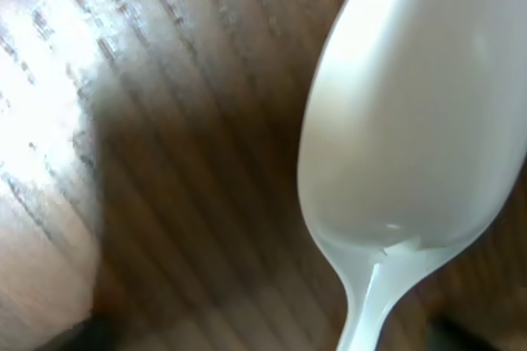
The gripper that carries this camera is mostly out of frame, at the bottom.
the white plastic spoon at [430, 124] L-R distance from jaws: 3 cm to the right.
